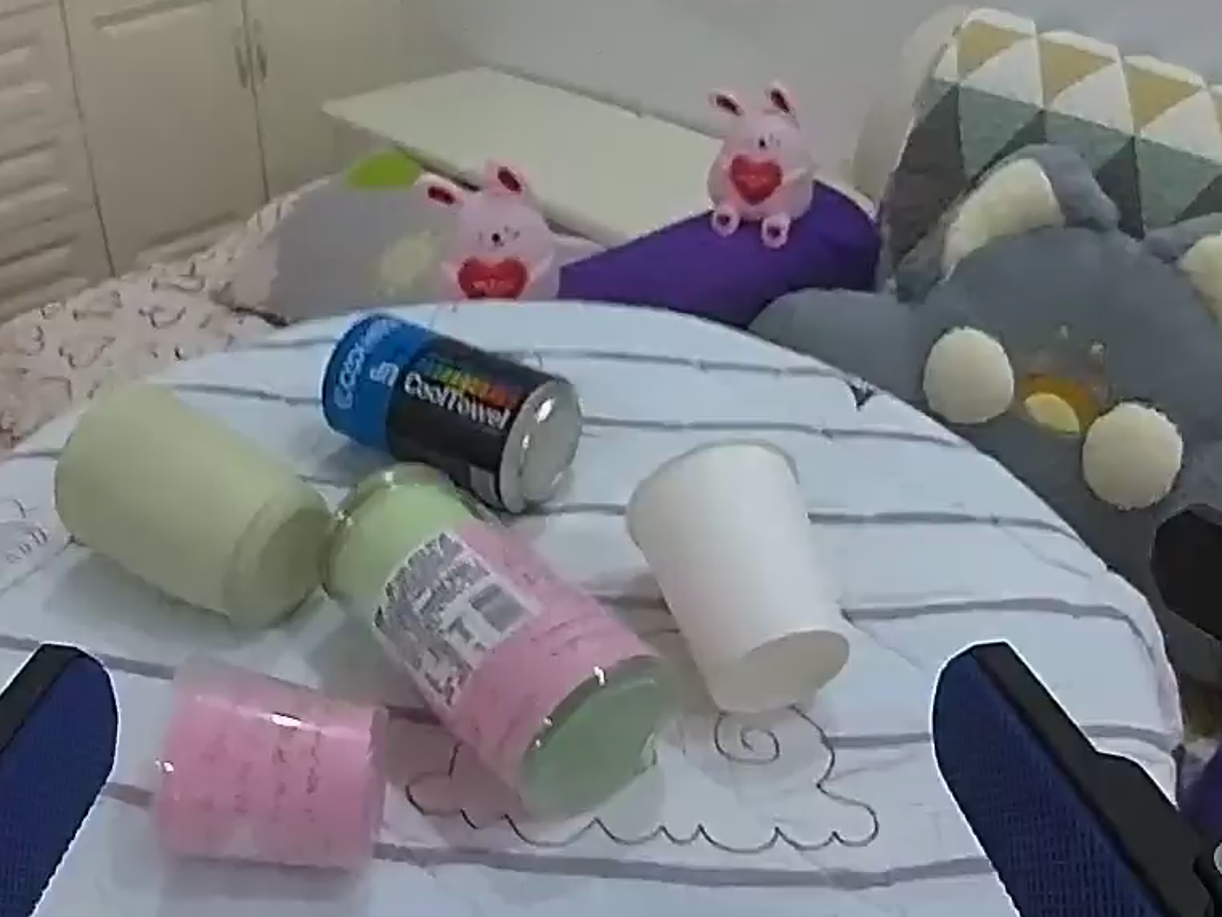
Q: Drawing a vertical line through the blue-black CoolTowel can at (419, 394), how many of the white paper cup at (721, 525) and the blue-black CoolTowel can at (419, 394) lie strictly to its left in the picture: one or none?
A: None
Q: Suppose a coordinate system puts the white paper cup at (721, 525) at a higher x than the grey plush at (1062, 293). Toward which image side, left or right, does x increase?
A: Left
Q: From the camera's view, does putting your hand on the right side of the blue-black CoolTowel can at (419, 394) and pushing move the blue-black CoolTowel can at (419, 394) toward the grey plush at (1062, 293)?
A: No
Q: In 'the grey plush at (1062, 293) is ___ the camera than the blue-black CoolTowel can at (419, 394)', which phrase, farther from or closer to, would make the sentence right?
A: Farther from
